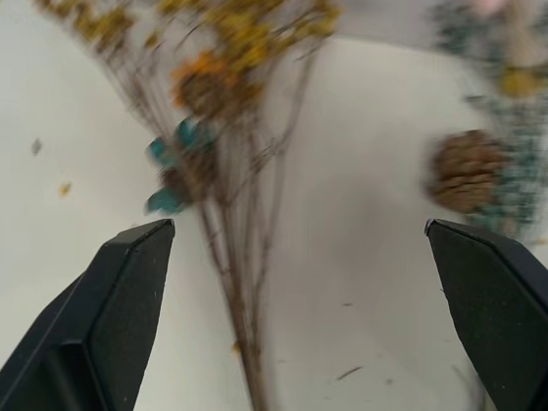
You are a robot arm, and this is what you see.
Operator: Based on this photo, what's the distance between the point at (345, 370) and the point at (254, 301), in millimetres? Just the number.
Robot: 49
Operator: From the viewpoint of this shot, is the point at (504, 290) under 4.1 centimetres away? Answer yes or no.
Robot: no
